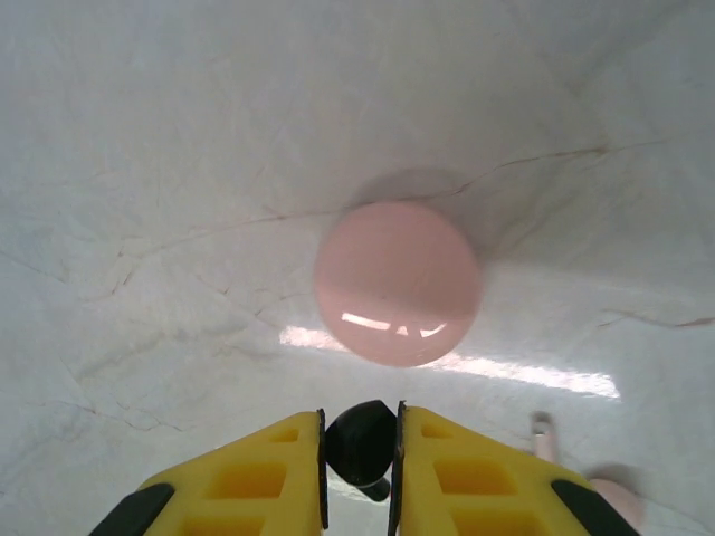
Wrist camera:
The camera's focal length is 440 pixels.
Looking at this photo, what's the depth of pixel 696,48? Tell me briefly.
Around 10.1 cm.
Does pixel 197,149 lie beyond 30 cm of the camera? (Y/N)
N
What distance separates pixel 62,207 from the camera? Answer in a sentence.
That's 17.9 cm.
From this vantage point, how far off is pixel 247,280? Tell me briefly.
16.0 cm.
